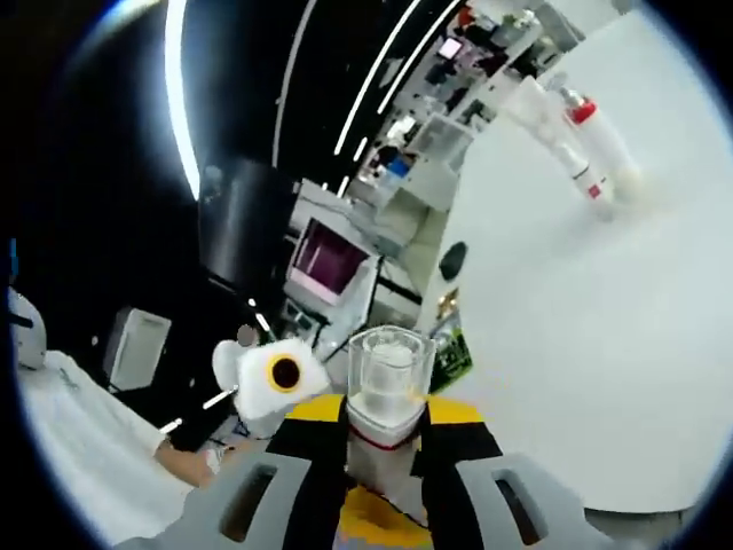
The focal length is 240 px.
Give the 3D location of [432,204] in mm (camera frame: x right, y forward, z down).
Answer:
(620, 2840, -1012)

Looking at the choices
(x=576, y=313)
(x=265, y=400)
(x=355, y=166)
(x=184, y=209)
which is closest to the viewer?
(x=265, y=400)

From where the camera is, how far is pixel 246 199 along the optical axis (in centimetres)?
59.1

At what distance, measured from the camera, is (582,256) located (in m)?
0.229

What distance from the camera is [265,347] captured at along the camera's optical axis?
0.155 m

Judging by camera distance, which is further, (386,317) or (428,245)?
(428,245)

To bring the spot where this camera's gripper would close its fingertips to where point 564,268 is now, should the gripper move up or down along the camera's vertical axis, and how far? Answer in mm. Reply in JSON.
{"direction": "up", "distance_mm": 79}

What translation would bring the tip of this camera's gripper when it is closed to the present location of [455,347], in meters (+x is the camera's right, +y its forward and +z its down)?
(0.116, 0.274, 0.052)

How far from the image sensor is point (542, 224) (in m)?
0.329

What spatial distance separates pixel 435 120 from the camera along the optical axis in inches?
58.83

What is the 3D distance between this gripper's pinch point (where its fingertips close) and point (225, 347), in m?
0.137

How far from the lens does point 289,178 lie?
53.9 centimetres

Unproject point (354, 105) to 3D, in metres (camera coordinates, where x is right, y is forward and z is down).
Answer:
(-0.508, 3.532, -3.310)

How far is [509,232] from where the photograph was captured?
1.349ft

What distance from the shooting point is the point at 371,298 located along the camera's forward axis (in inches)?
25.20

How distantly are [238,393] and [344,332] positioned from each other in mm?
560

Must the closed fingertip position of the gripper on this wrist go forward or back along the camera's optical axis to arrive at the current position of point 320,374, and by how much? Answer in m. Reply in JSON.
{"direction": "forward", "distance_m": 0.045}

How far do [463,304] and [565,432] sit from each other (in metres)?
0.317

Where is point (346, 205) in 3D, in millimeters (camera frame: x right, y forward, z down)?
(-642, 4172, -1454)

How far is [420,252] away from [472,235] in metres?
2.662

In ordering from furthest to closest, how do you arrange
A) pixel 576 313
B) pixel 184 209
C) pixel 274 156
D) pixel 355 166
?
pixel 355 166 → pixel 274 156 → pixel 184 209 → pixel 576 313

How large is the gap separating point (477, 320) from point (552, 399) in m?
0.208

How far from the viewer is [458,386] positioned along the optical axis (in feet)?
1.115

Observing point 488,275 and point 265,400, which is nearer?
point 265,400

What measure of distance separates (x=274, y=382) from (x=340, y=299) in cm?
76.0

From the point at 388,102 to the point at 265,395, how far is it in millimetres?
4845
